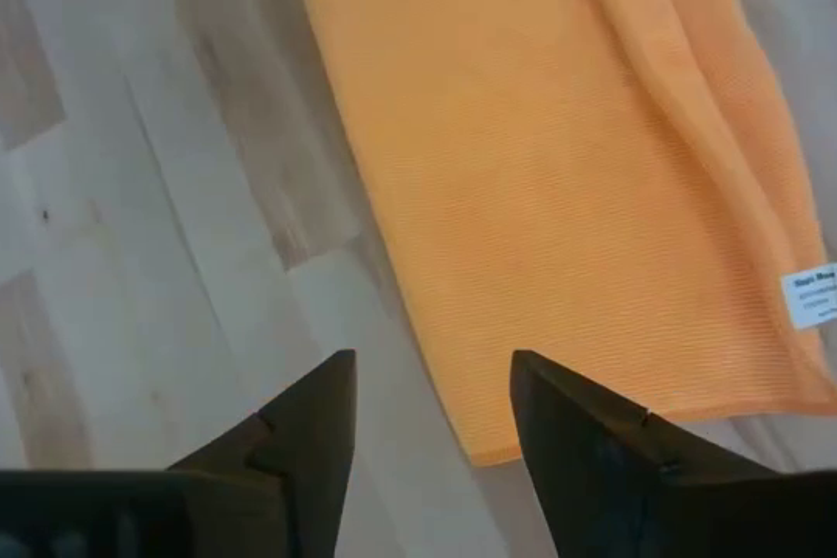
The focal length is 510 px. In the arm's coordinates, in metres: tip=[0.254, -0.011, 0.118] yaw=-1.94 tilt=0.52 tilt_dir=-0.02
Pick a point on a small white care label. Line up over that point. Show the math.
Small white care label: pixel (823, 296)
Spot straight below the gripper: (462, 357)
Gap right in the image ≈ 0.146 m
Gap up in the image ≈ 0.025 m
Image right, in the arm's axes = (cos(yaw), sin(yaw)) = (cos(-1.94), sin(-1.94)) = (-0.361, -0.933)
Image up, in the arm's axes = (-sin(yaw), cos(yaw)) = (0.933, -0.361)
Move = gap right × image right + gap up × image up = 0.146 × (-0.361, -0.933) + 0.025 × (0.933, -0.361) = (-0.029, -0.145) m
Goal = tip + move = (0.254, -0.011) + (-0.029, -0.145) = (0.225, -0.156) m
Length of the move = √((-0.029)² + (-0.145)²) = 0.148 m
Lined up already (within 0.02 m)? 0.148 ≥ 0.02, so no
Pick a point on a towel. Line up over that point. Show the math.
Towel: pixel (572, 137)
Spot straight below the gripper: (462, 357)
Gap right in the image ≈ 0.052 m
Gap up in the image ≈ 0.103 m
Image right, in the arm's axes = (cos(yaw), sin(yaw)) = (cos(-1.94), sin(-1.94)) = (-0.361, -0.933)
Image up, in the arm's axes = (-sin(yaw), cos(yaw)) = (0.933, -0.361)
Move = gap right × image right + gap up × image up = 0.052 × (-0.361, -0.933) + 0.103 × (0.933, -0.361) = (0.077, -0.086) m
Goal = tip + move = (0.254, -0.011) + (0.077, -0.086) = (0.331, -0.097) m
Length of the move = √(0.077² + (-0.086)²) = 0.115 m
Lined up already (within 0.02 m)? 0.115 ≥ 0.02, so no
